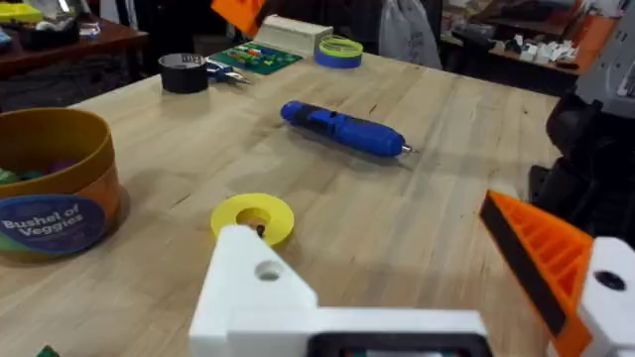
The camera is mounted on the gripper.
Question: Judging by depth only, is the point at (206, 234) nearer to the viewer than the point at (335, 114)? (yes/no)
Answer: Yes

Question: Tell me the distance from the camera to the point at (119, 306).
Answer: The z-distance from the camera to the point at (119, 306) is 30.8 cm.

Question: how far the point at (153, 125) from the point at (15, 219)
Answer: The 3D distance between the point at (153, 125) and the point at (15, 219) comes to 29.8 cm.

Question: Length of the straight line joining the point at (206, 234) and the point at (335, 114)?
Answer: A straight line from the point at (206, 234) to the point at (335, 114) would be 28.1 cm long.

